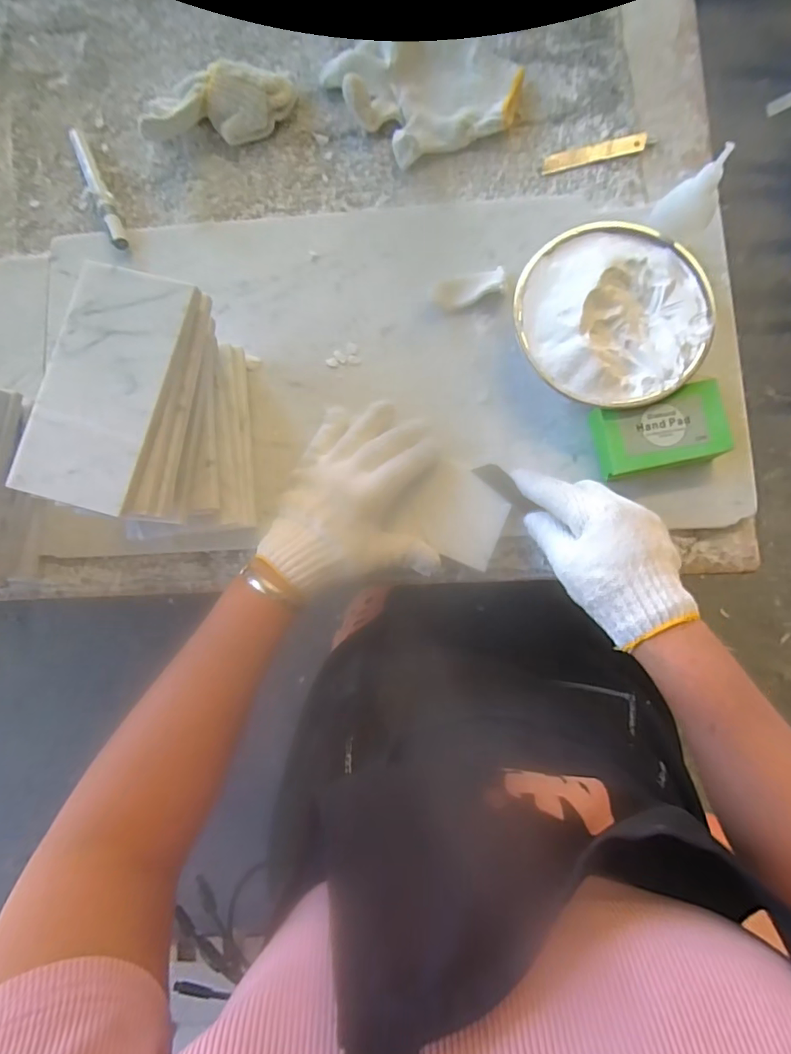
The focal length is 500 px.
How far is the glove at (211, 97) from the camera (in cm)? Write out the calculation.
Endpoints: (151, 101), (293, 111)
Real size ~ 13.0 cm
Size in the image = sqrt((293 - 151)**2 + (111 - 101)**2) = 142 px
Distance = focal length * real size / size in the image = 500 * 13.0 / 142 = 45.8 cm
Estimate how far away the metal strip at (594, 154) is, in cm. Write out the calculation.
Endpoints: (541, 167), (647, 141)
Real size ~ 9.8 cm
Size in the image = sqrt((647 - 541)**2 + (167 - 141)**2) = 109 px
Distance = focal length * real size / size in the image = 500 * 9.8 / 109 = 45.0 cm
